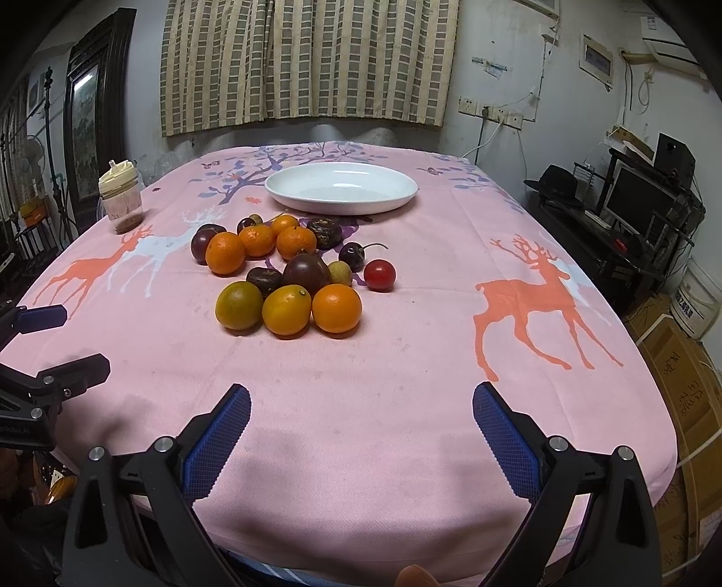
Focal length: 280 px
| direct distance the red cherry tomato located at 379,275–the empty white plate located at 341,187 (cm) | 30.8 |
| distance camera to the empty white plate located at 341,187 (cm) | 48.1 |
| the red cherry tomato located at 379,275 - width (cm) | 3.0 |
